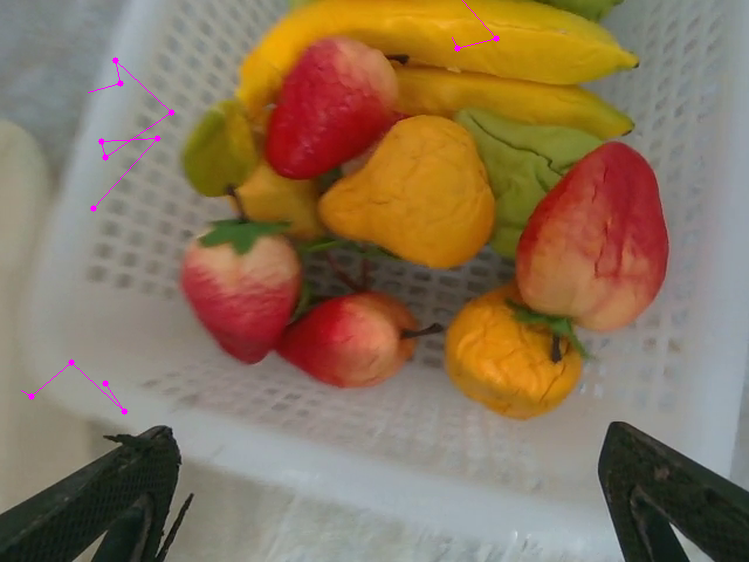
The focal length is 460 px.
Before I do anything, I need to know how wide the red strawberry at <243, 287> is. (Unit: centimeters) Approximately 5.2 centimetres
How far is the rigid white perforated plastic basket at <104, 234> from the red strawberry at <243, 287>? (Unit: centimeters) Approximately 6.7 centimetres
